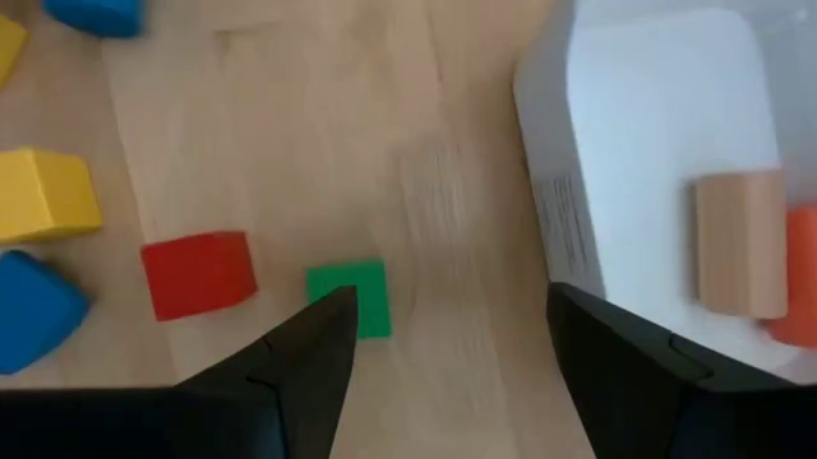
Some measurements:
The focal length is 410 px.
Whats the length of the tan block
No need to be exact. Tell me briefly.
Answer: About 6 cm, I think.
Measure how far the tan block at (739, 242) and the red cube at (198, 273) are from each other. No need to be exact. Tell me briefly.
Answer: Close to 21 cm.
Camera-to-red cube range? No need to be exact. Tell me briefly.
Answer: Around 15 cm.
please estimate depth for the white bin
No need to be exact. Tell me briefly.
Answer: About 19 cm from the camera.
What's the depth of the tan block in this frame? No need to be exact. Tell me briefly.
Answer: The tan block sits about 17 cm away.
